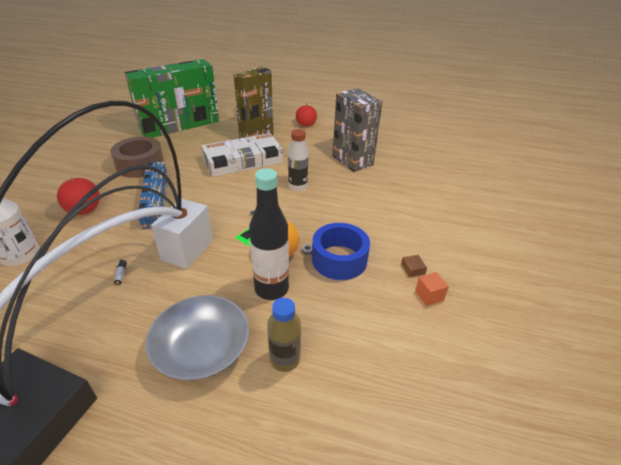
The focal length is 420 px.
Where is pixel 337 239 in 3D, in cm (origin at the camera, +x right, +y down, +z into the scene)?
(5.1, 1.4, 80.6)

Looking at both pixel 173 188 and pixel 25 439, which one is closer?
pixel 25 439

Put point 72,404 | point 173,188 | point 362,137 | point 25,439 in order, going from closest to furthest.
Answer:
point 25,439
point 72,404
point 173,188
point 362,137

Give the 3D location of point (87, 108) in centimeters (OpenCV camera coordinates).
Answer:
(-24.2, -13.5, 45.4)

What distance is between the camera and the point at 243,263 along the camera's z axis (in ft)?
2.539

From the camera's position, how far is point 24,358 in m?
0.557

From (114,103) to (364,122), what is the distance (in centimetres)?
58.5

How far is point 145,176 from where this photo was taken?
3.010ft

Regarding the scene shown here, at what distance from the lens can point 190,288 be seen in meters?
0.725

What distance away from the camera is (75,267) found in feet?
2.482

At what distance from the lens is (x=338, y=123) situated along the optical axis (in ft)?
3.299

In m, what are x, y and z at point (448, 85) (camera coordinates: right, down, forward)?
(0.484, -0.517, 1.474)

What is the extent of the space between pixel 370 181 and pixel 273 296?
0.421 meters

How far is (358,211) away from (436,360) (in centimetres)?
37.2

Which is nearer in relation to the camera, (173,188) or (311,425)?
(311,425)

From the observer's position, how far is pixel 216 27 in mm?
1966

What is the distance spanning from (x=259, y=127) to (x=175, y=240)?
1.620 ft

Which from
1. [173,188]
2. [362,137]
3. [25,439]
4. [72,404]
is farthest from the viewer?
[362,137]

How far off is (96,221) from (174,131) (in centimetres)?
40.0

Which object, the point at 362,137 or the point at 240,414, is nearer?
the point at 240,414

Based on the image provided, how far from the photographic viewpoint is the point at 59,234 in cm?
82.2

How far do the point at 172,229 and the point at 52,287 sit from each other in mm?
233

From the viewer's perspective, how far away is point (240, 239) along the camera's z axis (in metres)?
0.823
